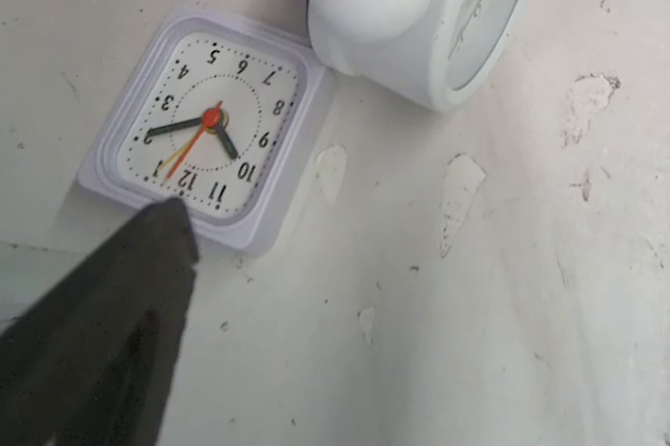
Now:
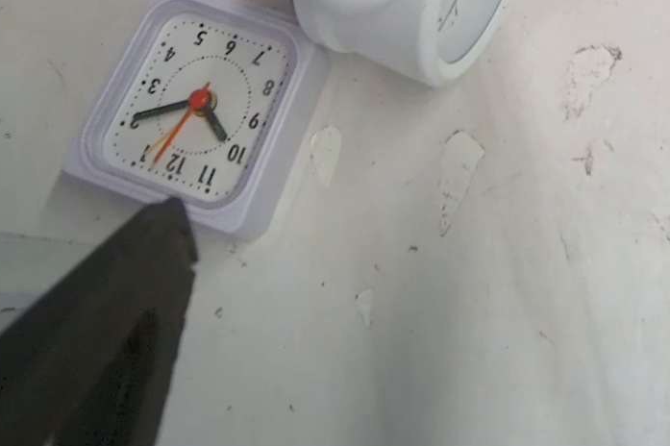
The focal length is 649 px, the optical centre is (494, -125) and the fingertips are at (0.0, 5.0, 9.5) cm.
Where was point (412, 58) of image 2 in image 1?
[422, 86]
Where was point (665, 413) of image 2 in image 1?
[655, 436]
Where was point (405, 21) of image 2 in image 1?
[417, 51]
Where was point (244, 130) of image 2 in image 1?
[254, 148]
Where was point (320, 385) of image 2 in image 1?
[321, 401]
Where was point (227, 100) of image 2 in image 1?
[238, 119]
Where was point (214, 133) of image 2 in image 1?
[225, 150]
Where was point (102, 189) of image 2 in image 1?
[114, 202]
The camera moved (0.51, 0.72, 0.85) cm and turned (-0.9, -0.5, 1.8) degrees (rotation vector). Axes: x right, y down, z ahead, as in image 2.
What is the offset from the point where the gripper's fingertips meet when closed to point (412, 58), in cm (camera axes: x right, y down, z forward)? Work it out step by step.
In image 1: (422, 86)
Lens distortion: small, but non-square pixels can throw off triangulation
Depth ≈ 18.3 cm
Right of the camera ≈ -2.3 cm
Down from the camera ≈ 4.8 cm
From the fingertips = (right, down, depth) - fingertips = (-2.3, 4.8, 18.3) - (0.0, 5.0, 9.5) = (-2.3, -0.2, 8.8) cm
Between the fingers? no
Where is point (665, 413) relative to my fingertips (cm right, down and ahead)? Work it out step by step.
In image 1: (655, 436)
Lens distortion: small, but non-square pixels can throw off triangulation
Depth ≈ 19.5 cm
Right of the camera ≈ 5.2 cm
Down from the camera ≈ 15.2 cm
From the fingertips = (right, down, depth) - fingertips = (5.2, 15.2, 19.5) - (0.0, 5.0, 9.5) = (5.2, 10.2, 10.0) cm
Between the fingers? no
